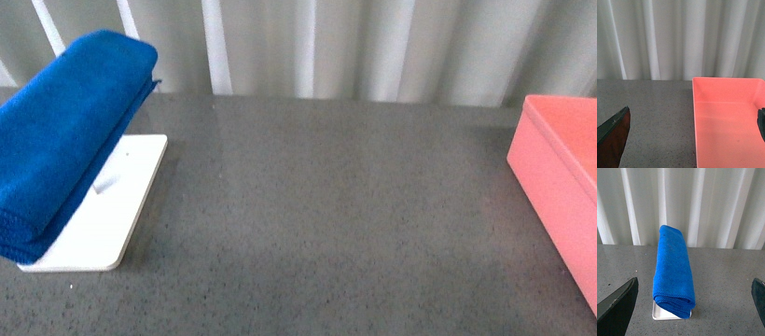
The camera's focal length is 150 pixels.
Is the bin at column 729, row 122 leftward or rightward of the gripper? Right.
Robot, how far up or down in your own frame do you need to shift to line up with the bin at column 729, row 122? 30.0 cm down.
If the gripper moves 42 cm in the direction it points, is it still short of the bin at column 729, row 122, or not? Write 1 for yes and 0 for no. 0
